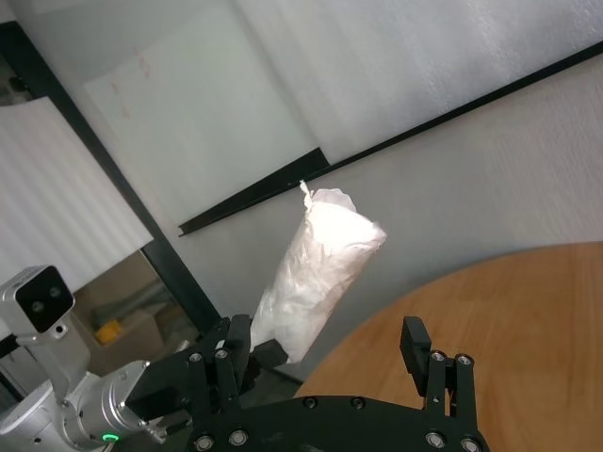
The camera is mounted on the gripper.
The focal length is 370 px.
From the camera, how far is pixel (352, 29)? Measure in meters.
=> 0.562
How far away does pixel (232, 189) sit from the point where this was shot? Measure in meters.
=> 1.245
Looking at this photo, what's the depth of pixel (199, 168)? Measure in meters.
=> 1.340
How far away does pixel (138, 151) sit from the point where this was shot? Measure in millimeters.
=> 1724
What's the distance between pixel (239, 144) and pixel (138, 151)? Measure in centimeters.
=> 90.7
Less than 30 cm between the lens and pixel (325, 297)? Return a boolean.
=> true
